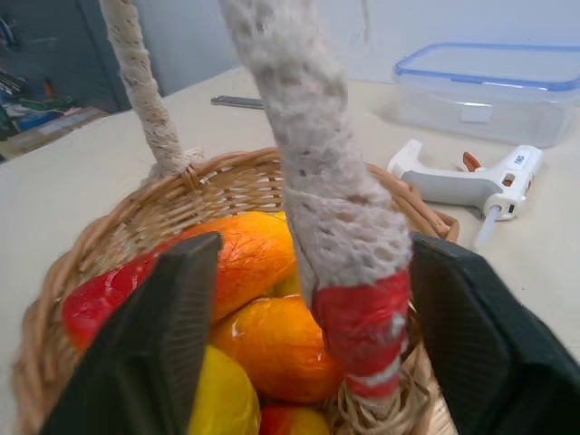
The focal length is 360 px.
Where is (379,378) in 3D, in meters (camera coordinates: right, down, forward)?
(0.021, 0.036, 0.078)

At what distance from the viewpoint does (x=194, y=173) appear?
0.237 m

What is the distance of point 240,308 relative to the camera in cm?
18.3

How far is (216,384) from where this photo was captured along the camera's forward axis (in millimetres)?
135

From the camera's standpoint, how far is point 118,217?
0.212 m

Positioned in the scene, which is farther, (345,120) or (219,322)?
(219,322)

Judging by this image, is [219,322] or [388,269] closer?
[388,269]

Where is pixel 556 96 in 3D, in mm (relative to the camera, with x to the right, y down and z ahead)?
(274, -121, 358)

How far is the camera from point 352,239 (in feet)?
0.219

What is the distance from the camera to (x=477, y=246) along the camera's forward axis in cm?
27.4

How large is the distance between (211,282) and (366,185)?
4.8cm

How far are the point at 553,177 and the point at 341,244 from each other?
36.1 cm

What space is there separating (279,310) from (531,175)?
282 millimetres

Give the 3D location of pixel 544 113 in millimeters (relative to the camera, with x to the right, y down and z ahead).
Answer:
(271, -108, 371)

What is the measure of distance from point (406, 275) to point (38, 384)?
0.145m

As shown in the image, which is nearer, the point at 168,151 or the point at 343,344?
the point at 343,344

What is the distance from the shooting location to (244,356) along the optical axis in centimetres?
16.4

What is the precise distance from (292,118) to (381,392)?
0.064m

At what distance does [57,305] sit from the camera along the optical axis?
17.1 centimetres

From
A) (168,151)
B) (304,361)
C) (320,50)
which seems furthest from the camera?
(168,151)

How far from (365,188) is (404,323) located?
29mm

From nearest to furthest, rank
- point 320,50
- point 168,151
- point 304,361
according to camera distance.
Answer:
1. point 320,50
2. point 304,361
3. point 168,151

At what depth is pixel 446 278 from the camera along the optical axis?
74 mm
